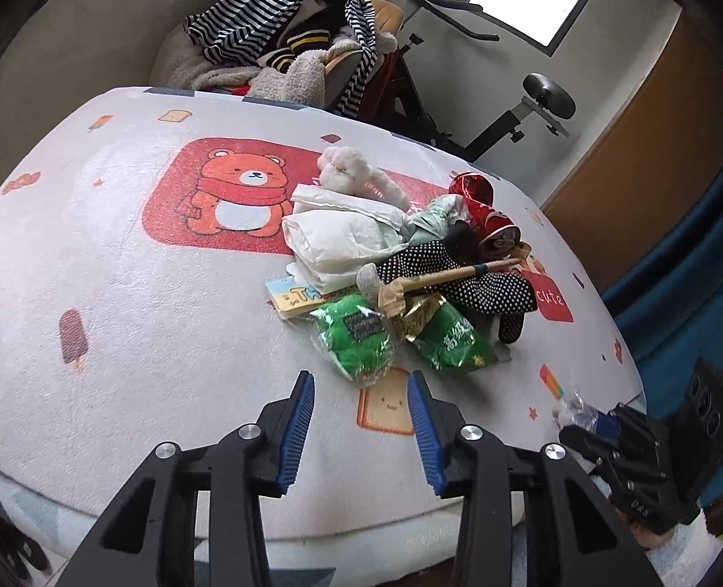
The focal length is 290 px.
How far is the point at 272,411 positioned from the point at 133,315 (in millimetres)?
116

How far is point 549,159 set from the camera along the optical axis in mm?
930

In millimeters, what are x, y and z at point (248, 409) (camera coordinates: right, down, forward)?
(-58, 59, 134)

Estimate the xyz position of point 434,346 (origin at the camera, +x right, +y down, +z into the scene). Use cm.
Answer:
(4.5, 3.3, 17.5)

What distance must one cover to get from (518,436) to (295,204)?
25.4 cm

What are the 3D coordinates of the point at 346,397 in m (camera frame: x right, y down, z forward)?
(-0.009, 0.059, 0.158)

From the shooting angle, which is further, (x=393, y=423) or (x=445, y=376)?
(x=445, y=376)

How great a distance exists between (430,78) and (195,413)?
1395 millimetres

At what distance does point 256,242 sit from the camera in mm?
201

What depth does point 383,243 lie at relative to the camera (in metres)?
0.213

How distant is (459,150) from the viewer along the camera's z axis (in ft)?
2.904

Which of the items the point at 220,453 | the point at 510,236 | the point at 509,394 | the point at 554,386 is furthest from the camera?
the point at 510,236

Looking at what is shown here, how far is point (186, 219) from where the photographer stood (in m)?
0.187

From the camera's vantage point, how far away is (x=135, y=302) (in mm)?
137

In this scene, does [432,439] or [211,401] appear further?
[211,401]

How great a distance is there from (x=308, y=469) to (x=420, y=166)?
16.12 inches

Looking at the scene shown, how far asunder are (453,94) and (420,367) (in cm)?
126.8

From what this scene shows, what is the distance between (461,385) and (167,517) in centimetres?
19.3

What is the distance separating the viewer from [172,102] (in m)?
0.290

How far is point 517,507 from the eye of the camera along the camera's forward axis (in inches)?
5.89

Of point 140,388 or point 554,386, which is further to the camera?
point 554,386

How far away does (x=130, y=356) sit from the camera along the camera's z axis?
0.392ft

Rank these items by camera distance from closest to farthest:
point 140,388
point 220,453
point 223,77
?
point 220,453, point 140,388, point 223,77
